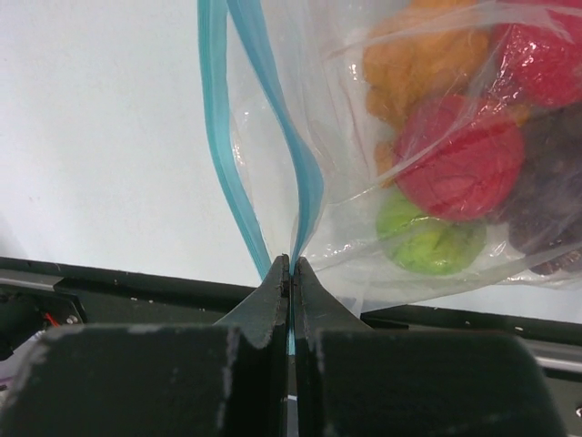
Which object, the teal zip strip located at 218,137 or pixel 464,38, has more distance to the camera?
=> The teal zip strip located at 218,137.
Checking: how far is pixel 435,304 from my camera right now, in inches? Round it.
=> Approx. 13 in.
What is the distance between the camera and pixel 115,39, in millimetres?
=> Approx. 299 mm.
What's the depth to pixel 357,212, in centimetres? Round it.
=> Approx. 29 cm.
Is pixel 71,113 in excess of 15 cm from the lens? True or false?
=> True.
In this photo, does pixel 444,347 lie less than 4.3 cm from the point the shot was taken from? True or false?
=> True.
